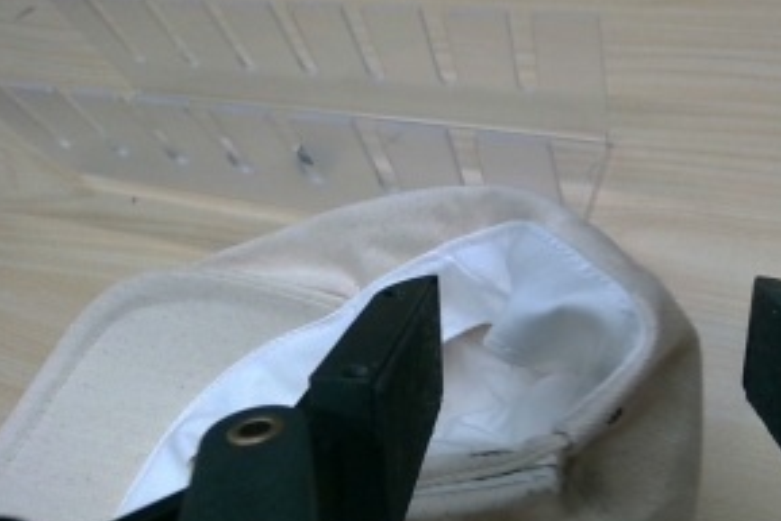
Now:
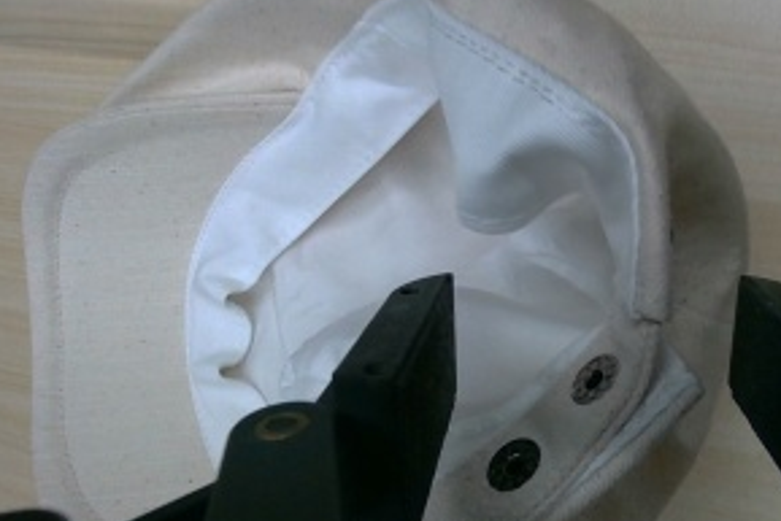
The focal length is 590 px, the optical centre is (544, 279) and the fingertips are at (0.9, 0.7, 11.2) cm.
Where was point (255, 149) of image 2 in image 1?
[288, 334]
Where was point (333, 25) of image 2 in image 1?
[402, 253]
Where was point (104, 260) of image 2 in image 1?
[106, 389]
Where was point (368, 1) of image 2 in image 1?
[451, 236]
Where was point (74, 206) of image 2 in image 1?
[114, 334]
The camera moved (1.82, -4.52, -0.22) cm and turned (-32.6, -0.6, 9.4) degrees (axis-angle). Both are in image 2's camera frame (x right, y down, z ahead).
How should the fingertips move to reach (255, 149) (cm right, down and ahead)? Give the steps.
Same point in image 1: (288, 334)
Lens distortion: small
Without the rotation = (288, 334) rotated by (32.6, 0.6, -9.4) degrees = (255, 25)
Parallax in y = 25 - 149 = -124 px
Pixels from centre = 25 - 279 = -254 px
Depth = (focal length × move down - pixels from centre × move ahead) / parallax = (590 × (-4.52) - (-254) × (-0.22)) / (-124) = (-2666.8 - 55.88) / (-124) = -2722.68 / (-124) = 22.0 cm
Right of the camera = (x - centre x) × depth / focal length = (255 - 544) × 22.0 / 590 = -10.8 cm
Down from the camera = (y - centre y) × depth / focal length = (149 - 279) × 22.0 / 590 = -4.8 cm
From the fingertips = (right, down, depth) - fingertips = (-10.8, -4.8, 22.0) - (0.9, 0.7, 11.2) = (-11.7, -5.5, 10.8) cm
Between the fingers? no
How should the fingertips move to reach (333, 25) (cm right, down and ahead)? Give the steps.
Same point in image 1: (402, 253)
Lens distortion: small
Without the rotation = (402, 253) rotated by (32.6, 0.6, -9.4) degrees = (346, -102)
Parallax in y = -102 - 25 = -127 px
Pixels from centre = -102 - 279 = -381 px
Depth = (focal length × move down - pixels from centre × move ahead) / parallax = (590 × (-4.52) - (-381) × (-0.22)) / (-127) = (-2666.8 - 83.82) / (-127) = -2750.62 / (-127) = 21.7 cm
Right of the camera ≈ -7.8 cm
Down from the camera ≈ -9.5 cm
From the fingertips = (right, down, depth) - fingertips = (-7.8, -9.5, 21.7) - (0.9, 0.7, 11.2) = (-8.7, -10.2, 10.5) cm
Between the fingers? no
